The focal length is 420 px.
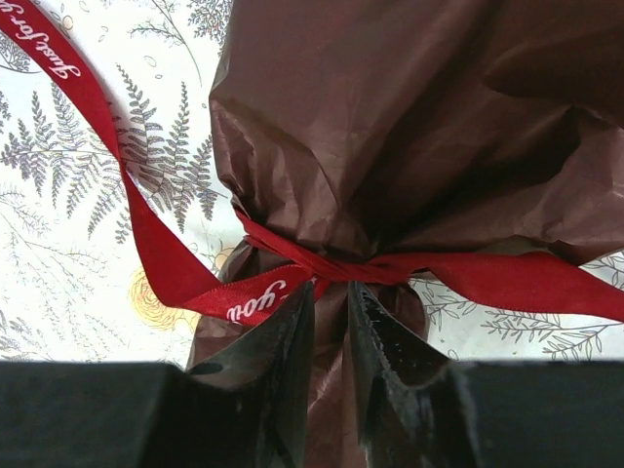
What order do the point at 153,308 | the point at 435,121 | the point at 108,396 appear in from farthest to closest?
the point at 153,308 → the point at 435,121 → the point at 108,396

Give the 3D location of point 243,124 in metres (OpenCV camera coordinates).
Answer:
(-0.024, -0.039, 0.150)

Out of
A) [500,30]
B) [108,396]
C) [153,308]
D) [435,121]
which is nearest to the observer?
[108,396]

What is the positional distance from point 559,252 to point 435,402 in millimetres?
121

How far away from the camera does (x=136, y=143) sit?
0.767ft

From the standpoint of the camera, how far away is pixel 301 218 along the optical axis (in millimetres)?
155

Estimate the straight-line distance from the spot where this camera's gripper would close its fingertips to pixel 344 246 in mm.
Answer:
17

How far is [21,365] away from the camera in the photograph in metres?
0.035

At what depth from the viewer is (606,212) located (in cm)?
12.3

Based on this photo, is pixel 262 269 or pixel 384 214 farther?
pixel 262 269

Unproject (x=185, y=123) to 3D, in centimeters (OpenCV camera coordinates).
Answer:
(-6.5, -5.7, 22.1)

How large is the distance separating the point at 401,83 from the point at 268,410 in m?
0.090

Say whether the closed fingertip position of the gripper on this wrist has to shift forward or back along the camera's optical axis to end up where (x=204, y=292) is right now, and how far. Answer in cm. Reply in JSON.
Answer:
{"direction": "forward", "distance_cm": 2.7}

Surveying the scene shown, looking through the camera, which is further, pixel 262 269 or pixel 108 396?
pixel 262 269

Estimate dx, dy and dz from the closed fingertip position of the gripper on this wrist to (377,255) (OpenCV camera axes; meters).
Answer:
(0.017, -0.012, 0.003)

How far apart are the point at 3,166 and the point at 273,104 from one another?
227mm

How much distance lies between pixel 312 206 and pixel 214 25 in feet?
0.392

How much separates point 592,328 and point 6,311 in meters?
0.346

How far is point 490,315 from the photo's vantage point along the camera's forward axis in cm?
18.2

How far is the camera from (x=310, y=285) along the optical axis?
0.140 metres

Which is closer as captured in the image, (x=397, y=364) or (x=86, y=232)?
(x=397, y=364)

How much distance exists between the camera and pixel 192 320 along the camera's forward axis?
0.784ft

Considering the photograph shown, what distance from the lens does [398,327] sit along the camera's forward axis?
0.322ft

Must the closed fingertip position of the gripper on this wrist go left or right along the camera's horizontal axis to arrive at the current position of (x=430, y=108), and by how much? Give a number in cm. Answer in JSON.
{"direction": "right", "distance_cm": 2.8}

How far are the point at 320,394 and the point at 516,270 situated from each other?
9.1 centimetres

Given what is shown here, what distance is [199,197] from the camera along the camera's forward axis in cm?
22.5

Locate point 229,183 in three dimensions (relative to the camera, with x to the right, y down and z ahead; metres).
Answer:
(-0.032, -0.020, 0.167)
